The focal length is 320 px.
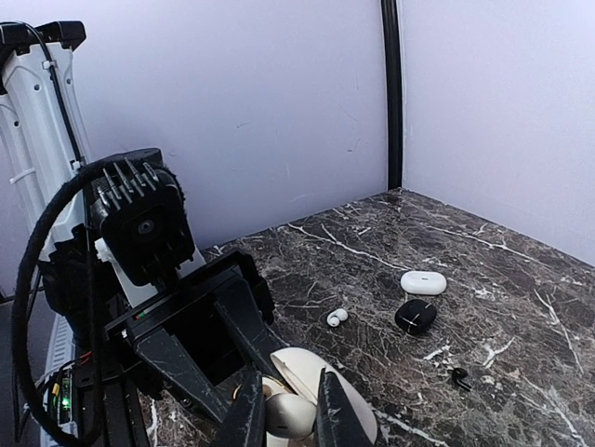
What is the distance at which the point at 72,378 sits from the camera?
302mm

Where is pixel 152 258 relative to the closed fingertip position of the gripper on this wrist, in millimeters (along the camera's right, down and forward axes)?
(-60, -37, 38)

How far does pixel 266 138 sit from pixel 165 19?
1.047 feet

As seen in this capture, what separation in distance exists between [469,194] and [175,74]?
67.5cm

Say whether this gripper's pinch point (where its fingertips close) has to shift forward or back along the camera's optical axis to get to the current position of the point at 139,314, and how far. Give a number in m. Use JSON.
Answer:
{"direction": "forward", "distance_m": 0.062}

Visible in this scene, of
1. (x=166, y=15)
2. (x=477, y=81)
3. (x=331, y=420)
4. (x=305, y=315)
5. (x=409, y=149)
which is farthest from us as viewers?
(x=409, y=149)

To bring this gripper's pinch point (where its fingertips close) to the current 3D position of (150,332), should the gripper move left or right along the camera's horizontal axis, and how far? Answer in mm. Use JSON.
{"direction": "left", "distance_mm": 70}

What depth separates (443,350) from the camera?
1.049ft

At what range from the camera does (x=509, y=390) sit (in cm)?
24.9

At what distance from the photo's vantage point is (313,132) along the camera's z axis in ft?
2.300

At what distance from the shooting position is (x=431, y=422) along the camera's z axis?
0.241 m

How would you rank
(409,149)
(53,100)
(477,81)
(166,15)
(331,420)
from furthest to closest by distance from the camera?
1. (409,149)
2. (477,81)
3. (166,15)
4. (53,100)
5. (331,420)

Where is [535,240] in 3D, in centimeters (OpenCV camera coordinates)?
(48.9, 3.2, 49.9)

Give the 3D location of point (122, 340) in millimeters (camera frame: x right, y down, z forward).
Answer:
(-93, 64, 153)

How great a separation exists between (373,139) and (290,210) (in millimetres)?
295

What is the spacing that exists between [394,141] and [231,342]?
758 millimetres

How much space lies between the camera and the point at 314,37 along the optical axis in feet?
2.040

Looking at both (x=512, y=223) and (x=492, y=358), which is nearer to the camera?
(x=492, y=358)

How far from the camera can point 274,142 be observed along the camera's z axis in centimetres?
66.1

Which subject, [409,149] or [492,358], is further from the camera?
[409,149]

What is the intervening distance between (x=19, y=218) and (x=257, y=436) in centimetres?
62.8

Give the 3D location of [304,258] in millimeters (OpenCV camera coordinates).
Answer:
(27, 57, 539)

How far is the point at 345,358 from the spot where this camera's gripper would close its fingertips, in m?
0.268

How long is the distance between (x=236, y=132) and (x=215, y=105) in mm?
71

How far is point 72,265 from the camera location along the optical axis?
261 millimetres

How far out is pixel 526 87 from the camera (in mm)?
455

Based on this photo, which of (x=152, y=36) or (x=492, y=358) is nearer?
(x=492, y=358)
